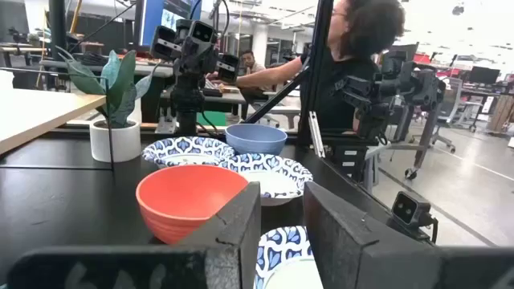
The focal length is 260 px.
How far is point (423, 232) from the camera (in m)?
0.418
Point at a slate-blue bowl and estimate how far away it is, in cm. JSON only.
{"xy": [255, 143], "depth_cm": 56.4}
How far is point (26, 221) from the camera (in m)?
0.351
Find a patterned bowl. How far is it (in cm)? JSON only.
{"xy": [173, 152], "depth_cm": 60.2}
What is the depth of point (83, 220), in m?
0.367
